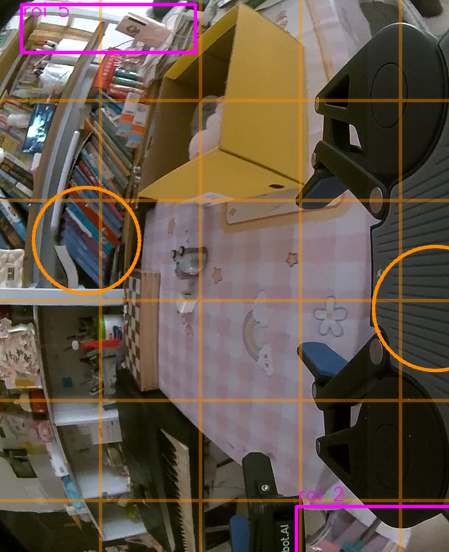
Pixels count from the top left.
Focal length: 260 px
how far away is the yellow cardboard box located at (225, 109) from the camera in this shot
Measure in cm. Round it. 19 cm
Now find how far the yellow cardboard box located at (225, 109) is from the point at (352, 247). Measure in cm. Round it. 17 cm
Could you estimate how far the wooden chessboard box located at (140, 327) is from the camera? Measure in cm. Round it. 54 cm
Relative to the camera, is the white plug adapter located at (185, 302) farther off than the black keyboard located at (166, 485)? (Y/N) N
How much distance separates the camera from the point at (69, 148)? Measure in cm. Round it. 56 cm
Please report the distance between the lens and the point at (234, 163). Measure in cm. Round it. 21 cm
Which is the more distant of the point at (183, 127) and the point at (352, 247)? the point at (183, 127)
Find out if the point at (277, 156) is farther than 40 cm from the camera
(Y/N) N
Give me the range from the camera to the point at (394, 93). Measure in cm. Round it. 4 cm
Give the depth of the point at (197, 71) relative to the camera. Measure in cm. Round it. 33 cm
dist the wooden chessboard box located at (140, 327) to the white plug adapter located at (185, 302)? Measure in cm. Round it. 19 cm
